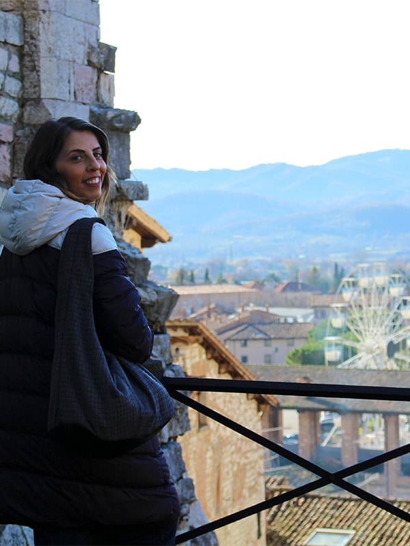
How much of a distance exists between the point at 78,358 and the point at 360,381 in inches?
1590

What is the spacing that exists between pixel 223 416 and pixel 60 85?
2.24 metres

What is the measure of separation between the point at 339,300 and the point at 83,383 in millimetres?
78846

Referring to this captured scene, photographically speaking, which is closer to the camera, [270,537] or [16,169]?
[16,169]

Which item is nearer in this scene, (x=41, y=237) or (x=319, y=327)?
(x=41, y=237)

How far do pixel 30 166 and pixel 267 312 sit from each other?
195 feet

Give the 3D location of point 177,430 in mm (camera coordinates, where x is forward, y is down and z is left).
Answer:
(4328, 825, 145)

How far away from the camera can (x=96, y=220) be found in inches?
70.5

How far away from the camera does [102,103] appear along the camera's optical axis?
435 cm

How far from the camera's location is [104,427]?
166 centimetres

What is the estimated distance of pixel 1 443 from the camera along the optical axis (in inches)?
70.7

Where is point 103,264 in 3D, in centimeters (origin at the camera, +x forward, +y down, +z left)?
(176, -2, 22)

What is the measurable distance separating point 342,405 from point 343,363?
26.8ft

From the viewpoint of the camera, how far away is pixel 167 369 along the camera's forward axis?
446cm

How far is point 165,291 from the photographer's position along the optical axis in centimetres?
450

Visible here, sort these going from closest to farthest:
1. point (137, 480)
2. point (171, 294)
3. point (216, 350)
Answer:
point (137, 480)
point (171, 294)
point (216, 350)

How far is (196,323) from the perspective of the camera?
12.9 m

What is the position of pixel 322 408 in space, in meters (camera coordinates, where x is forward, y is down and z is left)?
(34.69, 5.69, -4.95)

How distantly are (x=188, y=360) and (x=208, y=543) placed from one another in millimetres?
9345

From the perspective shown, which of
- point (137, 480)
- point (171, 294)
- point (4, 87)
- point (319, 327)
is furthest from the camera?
point (319, 327)

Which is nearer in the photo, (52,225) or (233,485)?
(52,225)

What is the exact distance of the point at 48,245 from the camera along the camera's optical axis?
1805 millimetres

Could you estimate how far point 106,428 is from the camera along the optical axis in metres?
1.67
